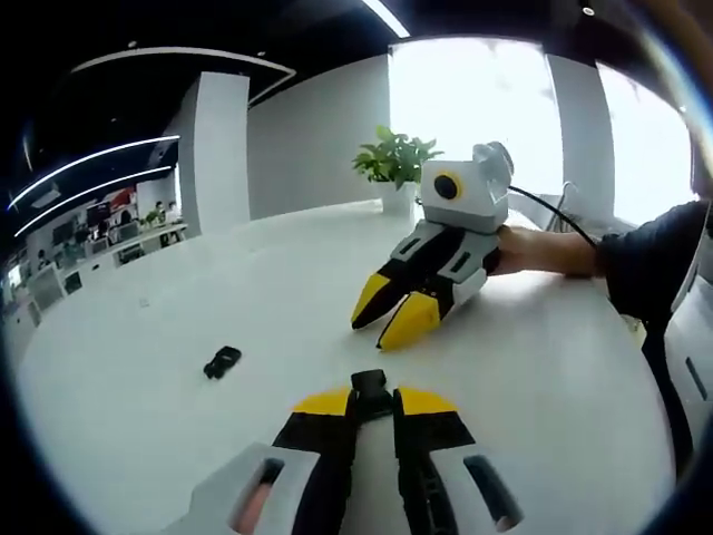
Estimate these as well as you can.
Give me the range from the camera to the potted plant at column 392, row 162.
866 mm.

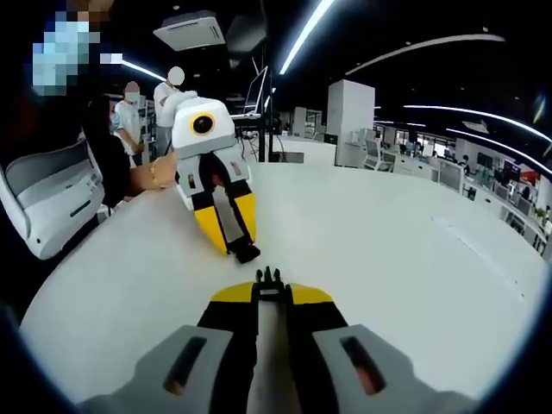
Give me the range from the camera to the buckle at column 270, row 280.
139 mm.

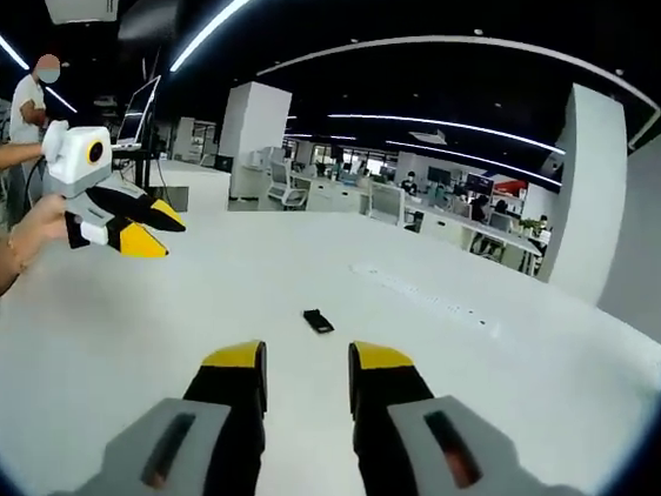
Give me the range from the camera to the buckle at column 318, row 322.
286 mm.

